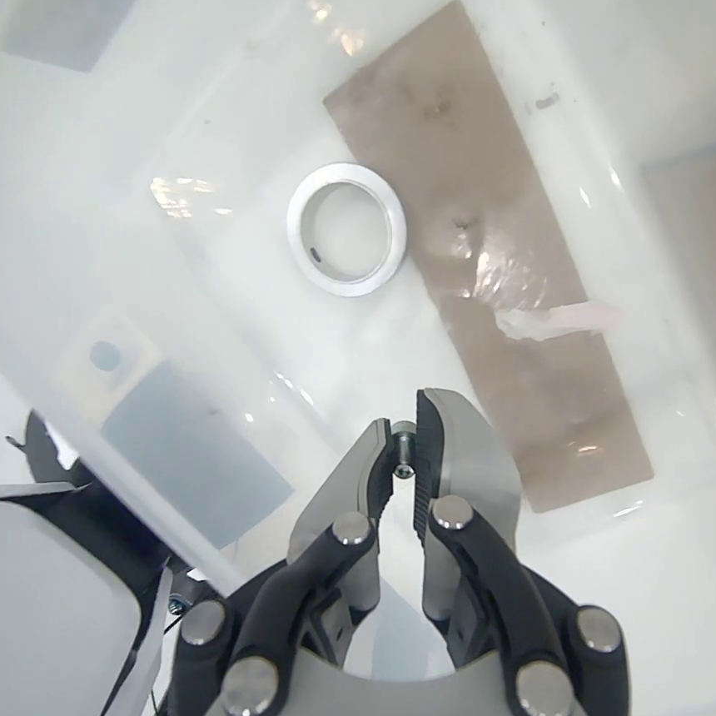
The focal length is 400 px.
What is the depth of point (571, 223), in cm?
15.5
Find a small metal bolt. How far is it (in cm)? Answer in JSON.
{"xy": [403, 454], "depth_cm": 12.2}
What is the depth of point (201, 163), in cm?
16.6
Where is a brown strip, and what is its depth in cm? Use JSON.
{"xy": [504, 271], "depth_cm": 16.7}
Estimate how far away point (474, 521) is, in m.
0.09
